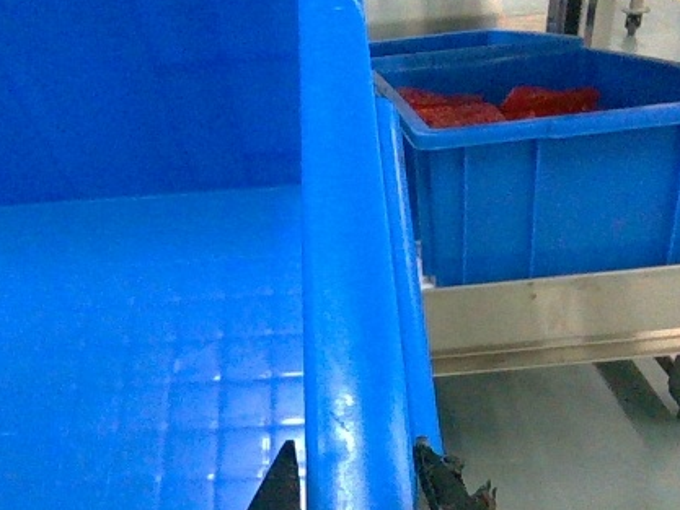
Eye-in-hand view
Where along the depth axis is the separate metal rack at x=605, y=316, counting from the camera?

Around 70.4 centimetres.

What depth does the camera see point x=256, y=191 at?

Looks like 32.1 centimetres.

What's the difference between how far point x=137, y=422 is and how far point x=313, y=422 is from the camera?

Looks like 16.4 centimetres.

